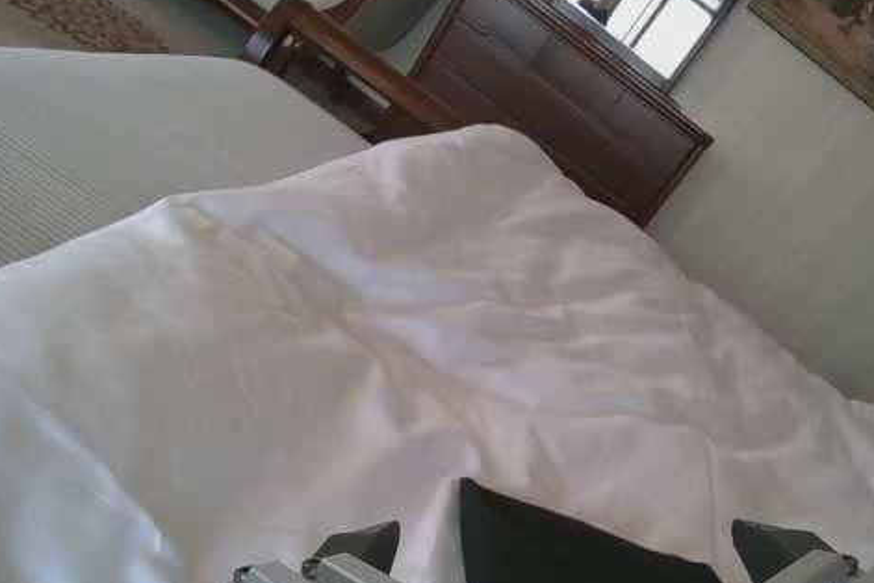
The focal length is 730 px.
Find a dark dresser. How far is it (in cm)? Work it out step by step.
Position in the image: (501, 60)
Endpoints: (446, 16), (673, 186)
Size in the image = √((673 - 446)² + (186 - 16)²) = 284 px
Real size ≈ 111.9 cm
Depth = focal length × real size / size in the image = 730 × 111.9 / 284 = 287.6 cm
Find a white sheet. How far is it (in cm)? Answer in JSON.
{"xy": [234, 375], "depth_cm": 35.8}
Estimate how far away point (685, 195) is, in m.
3.458
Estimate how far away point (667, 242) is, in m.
3.537
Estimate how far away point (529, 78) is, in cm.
288.8
